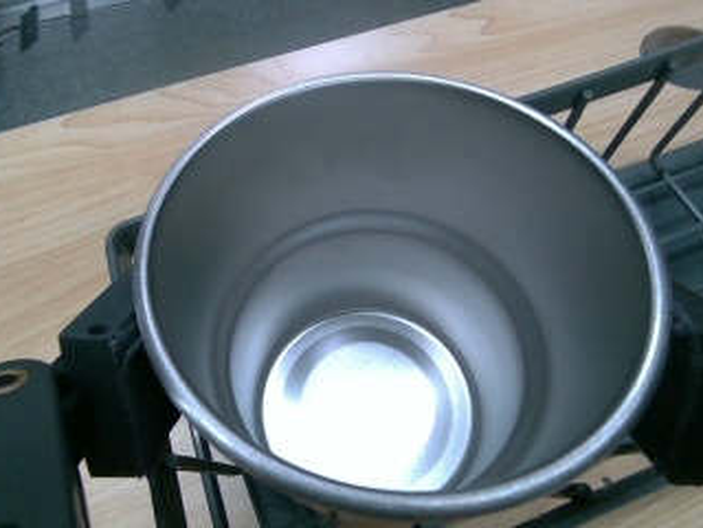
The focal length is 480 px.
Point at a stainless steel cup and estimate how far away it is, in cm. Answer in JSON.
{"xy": [400, 291], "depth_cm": 11.4}
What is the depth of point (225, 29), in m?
1.226
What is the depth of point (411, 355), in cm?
11.9
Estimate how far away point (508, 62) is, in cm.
26.9
